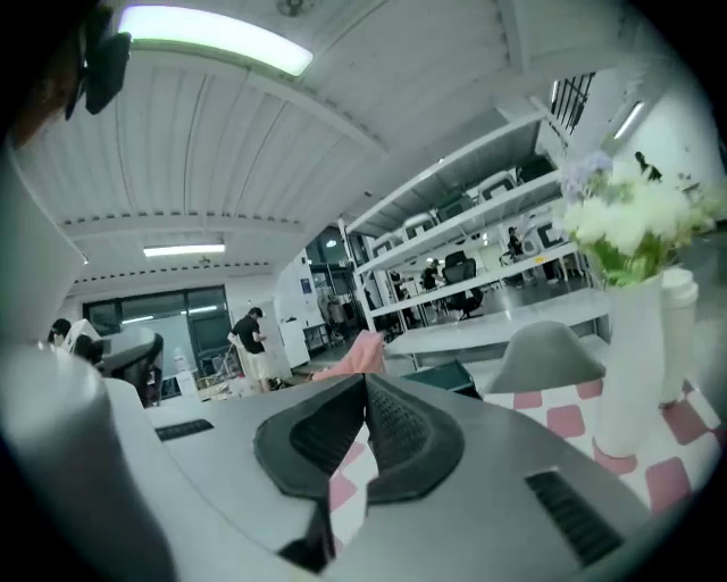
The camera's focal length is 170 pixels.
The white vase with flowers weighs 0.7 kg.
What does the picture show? A wide-angle gripper view shows a workshop-like room with shelves, people in the background, and flowers in a white vase on a checkered cloth.
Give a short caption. Gripper's view of a busy workspace
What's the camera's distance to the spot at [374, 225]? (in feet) The spot at [374, 225] appears at a camera distance of 5.7 feet.
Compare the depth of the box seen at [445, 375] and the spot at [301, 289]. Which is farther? Seen from the camera, of the box seen at [445, 375] and the spot at [301, 289] the further one is the spot at [301, 289].
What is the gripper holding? The gripper does not appear to be holding anything.
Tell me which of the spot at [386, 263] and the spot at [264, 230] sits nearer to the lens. Weighing the spot at [386, 263] against the spot at [264, 230] for camera distance, the nearer is the spot at [386, 263].
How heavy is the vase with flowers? The vase with flowers weighs 0.7 kg.
